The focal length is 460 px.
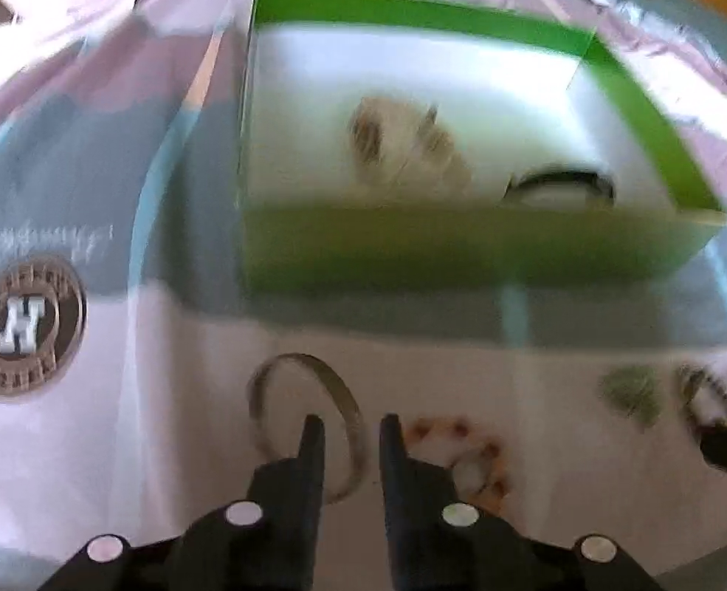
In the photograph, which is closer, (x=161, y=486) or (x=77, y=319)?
(x=161, y=486)

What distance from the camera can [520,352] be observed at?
0.741 ft

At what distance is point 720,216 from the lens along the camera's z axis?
0.206 m

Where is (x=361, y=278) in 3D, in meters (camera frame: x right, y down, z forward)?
(-0.001, -0.008, 0.218)

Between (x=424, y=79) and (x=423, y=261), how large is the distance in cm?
19.9

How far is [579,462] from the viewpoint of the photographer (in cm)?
20.0

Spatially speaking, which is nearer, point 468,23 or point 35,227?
point 35,227

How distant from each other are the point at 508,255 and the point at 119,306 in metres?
0.196

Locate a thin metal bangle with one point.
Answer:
(274, 372)

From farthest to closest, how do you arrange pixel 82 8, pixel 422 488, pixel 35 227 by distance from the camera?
pixel 82 8 → pixel 35 227 → pixel 422 488

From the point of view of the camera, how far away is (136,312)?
20.7 cm

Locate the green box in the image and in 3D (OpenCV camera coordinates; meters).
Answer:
(466,260), at (0.050, -0.017, 0.215)

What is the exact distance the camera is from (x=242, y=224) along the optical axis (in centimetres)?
16.9

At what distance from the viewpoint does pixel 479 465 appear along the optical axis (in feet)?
0.636

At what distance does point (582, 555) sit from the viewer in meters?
0.060

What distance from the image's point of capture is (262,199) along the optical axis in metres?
0.160

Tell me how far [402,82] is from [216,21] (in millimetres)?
191

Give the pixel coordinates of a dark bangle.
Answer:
(554, 177)

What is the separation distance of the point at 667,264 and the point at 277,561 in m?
0.284

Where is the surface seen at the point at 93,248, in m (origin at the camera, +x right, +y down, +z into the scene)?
(-0.150, -0.027, 0.220)
